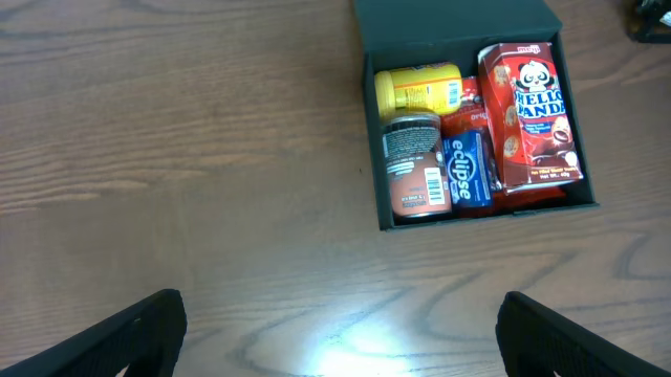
What's the grasp width for the can @ 411,132?
Options: 1 inch | 2 inches
Answer: 2 inches
Determine the length of the can @ 411,132.
Options: 4 inches | 8 inches
Answer: 4 inches
What's the z-distance of the can @ 411,132 from the camera?
Options: 22 inches | 5 inches | 13 inches | 8 inches
Answer: 13 inches
